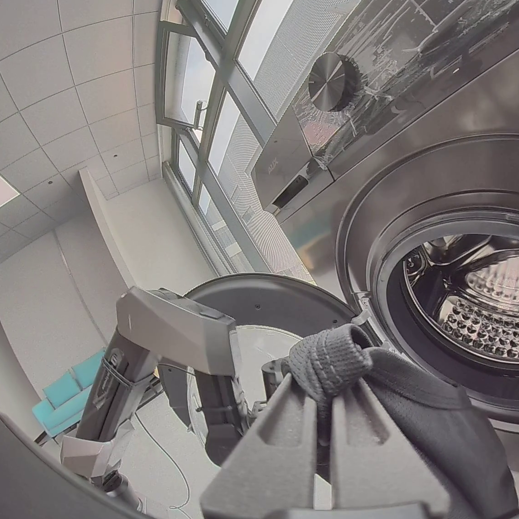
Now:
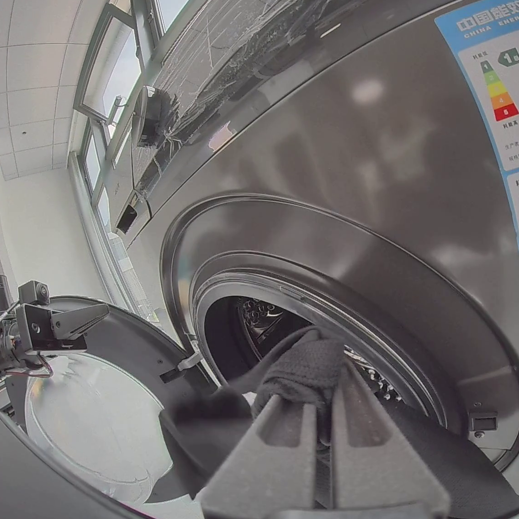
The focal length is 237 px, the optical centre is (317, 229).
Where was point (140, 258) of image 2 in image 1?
[303, 227]
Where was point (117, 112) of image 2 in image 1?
[201, 116]
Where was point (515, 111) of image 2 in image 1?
moved
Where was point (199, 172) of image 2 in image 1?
[416, 122]
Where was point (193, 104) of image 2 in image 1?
[411, 59]
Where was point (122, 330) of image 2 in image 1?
[296, 297]
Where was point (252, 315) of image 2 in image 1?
[410, 269]
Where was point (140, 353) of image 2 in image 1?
[315, 316]
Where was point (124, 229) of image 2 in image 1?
[282, 203]
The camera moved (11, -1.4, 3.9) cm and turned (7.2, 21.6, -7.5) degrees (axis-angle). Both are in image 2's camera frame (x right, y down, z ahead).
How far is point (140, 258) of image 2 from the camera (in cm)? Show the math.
Same point in image 1: (303, 227)
Lens distortion: too large to triangulate
Estimated depth ≈ 32.0 cm
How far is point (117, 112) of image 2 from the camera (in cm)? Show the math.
Same point in image 1: (201, 116)
Lens distortion: too large to triangulate
Estimated depth ≈ 165.8 cm
